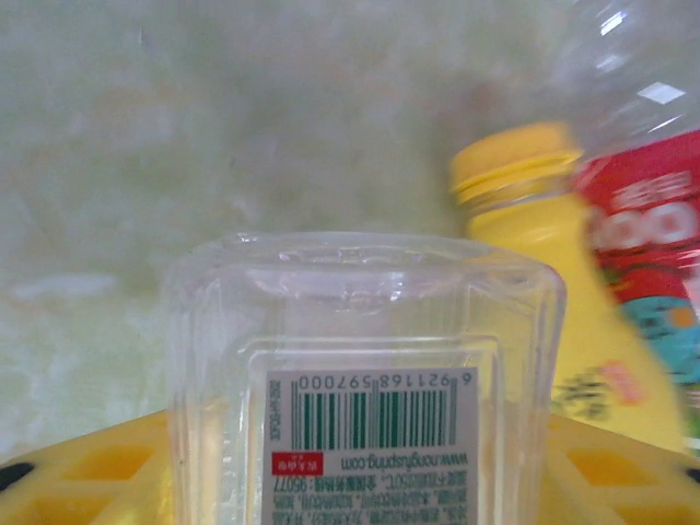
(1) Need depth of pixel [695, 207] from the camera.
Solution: ~14.1 centimeters.
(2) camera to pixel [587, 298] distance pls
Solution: ~14.4 centimeters.
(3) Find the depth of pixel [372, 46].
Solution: ~16.7 centimeters.
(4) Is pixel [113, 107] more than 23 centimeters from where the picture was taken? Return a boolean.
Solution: False
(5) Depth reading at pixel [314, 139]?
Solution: ~16.3 centimeters.
